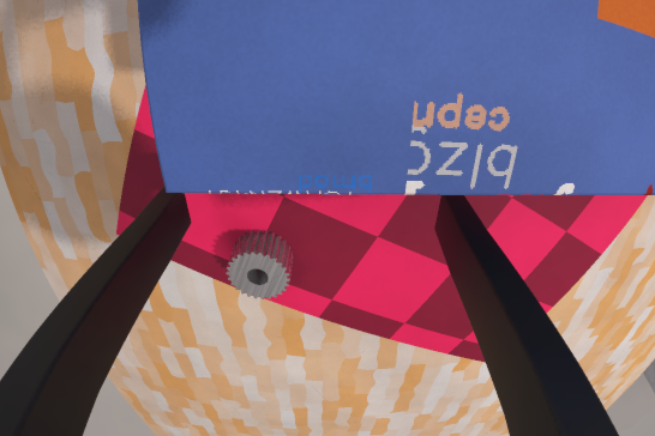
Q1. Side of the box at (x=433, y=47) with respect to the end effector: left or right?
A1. right

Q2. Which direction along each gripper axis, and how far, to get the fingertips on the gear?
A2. 2.4 centimetres to the left, 3.6 centimetres down and 1.0 centimetres forward

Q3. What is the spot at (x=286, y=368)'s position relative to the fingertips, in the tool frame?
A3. 2.8 centimetres to the left, 16.3 centimetres down and 2.5 centimetres forward

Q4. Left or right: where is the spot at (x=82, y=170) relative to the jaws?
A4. left

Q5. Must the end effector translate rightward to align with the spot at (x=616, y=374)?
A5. yep

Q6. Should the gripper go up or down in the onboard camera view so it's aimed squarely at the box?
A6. up

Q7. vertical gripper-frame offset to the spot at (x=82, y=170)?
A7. 0.3 centimetres up

